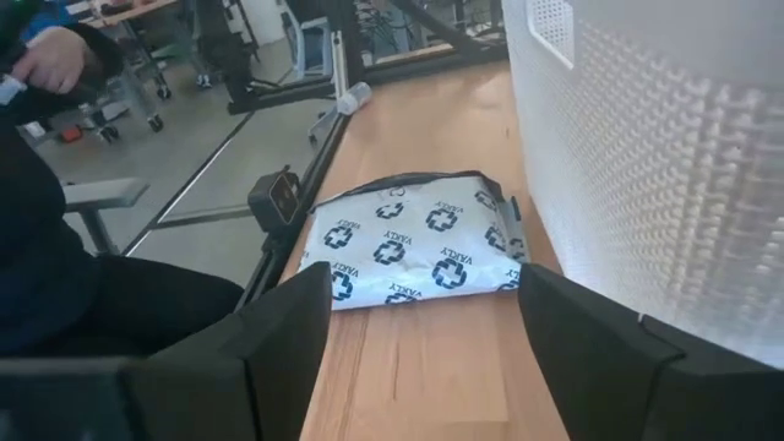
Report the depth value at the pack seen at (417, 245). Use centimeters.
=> Maybe 30 centimetres.
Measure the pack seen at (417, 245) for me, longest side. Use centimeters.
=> 19 centimetres, roughly.
